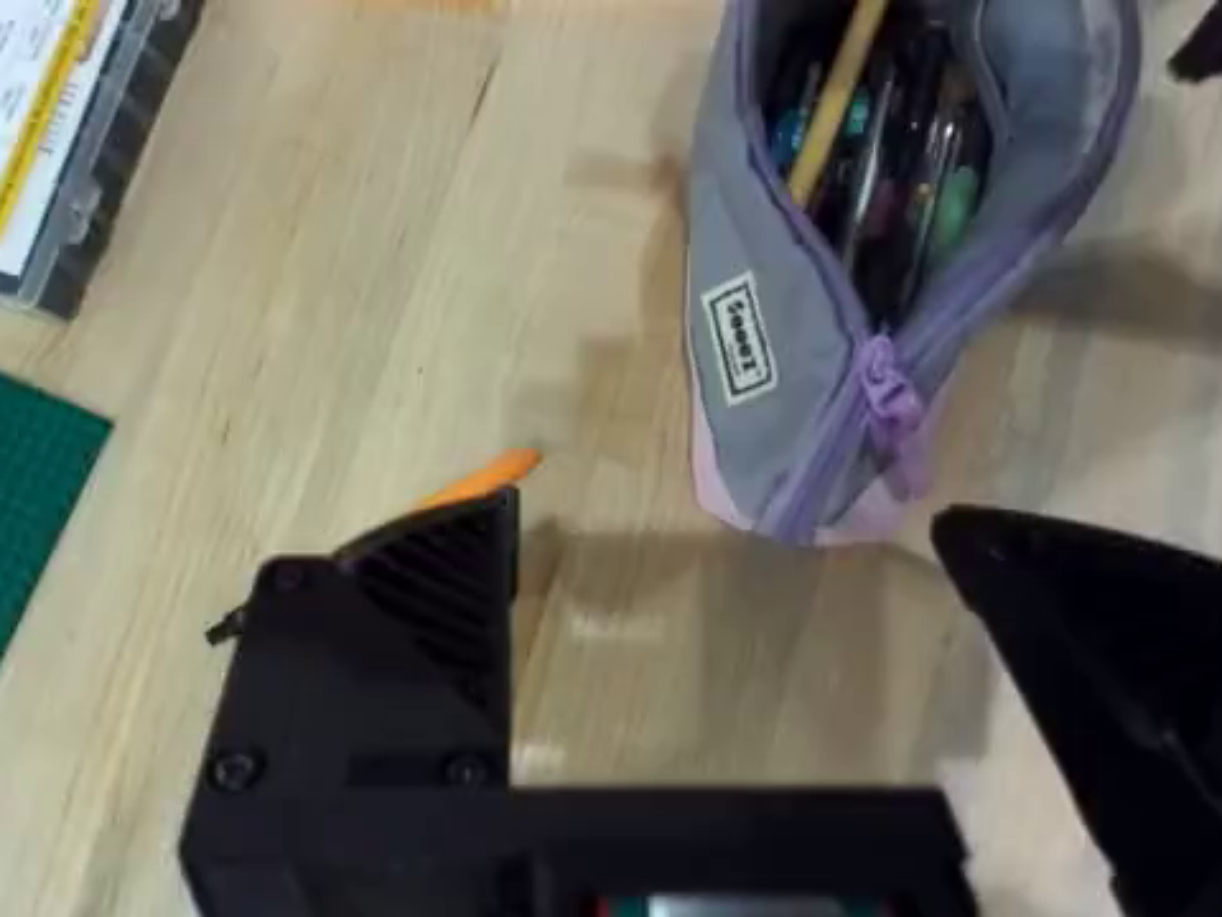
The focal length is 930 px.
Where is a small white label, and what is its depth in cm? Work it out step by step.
Position in the image: (726, 301)
Endpoints: (726, 283), (754, 397)
Span in the image = √((754 − 726)² + (397 − 283)²) = 117 px
True span ≈ 3.9 cm
Distance = focal length × true span / span in the image = 930 × 3.9 / 117 = 31.0 cm
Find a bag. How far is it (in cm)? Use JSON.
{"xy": [818, 383], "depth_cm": 27.1}
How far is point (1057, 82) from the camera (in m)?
0.28
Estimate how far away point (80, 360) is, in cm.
39.3
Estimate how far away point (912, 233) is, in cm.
31.9
